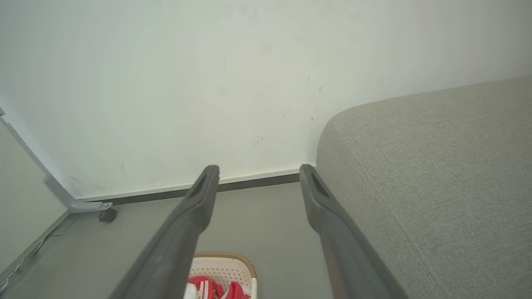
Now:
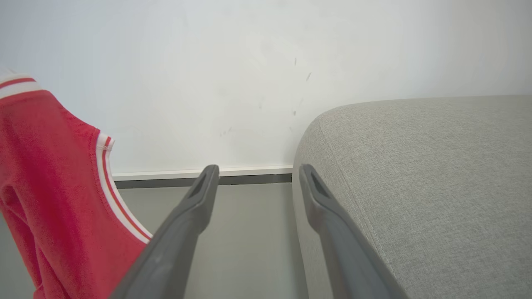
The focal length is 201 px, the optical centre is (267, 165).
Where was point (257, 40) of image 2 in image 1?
[278, 69]
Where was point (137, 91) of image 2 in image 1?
[191, 117]
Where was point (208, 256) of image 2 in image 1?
[255, 239]
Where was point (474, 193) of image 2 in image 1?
[433, 148]
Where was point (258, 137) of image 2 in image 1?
[284, 142]
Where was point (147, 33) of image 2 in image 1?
[199, 75]
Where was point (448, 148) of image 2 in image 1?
[420, 125]
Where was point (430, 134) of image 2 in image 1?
[409, 118]
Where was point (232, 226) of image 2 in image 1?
[271, 217]
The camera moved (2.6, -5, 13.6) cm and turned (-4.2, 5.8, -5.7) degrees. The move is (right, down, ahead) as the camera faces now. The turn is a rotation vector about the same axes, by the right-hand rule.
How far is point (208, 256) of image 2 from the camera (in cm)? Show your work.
Match in image 1: (255, 239)
Lens distortion: small
Corrected for the turn = (255, 239) rotated by (4.2, -5.8, 5.7) degrees = (228, 221)
Shift in y = 221 - 256 = -35 px
Pixels from centre = 221 - 165 = 56 px
Depth = (focal length * move down - pixels from centre * move ahead) / shift = (201 * (-5) - 56 * 13.6) / (-35) = (-1005 - 761.6) / (-35) = -1766.6 / (-35) = 50.5 cm
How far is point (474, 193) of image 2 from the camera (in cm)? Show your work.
Match in image 1: (433, 148)
Lens distortion: too large to triangulate
Depth ~ 17.6 cm
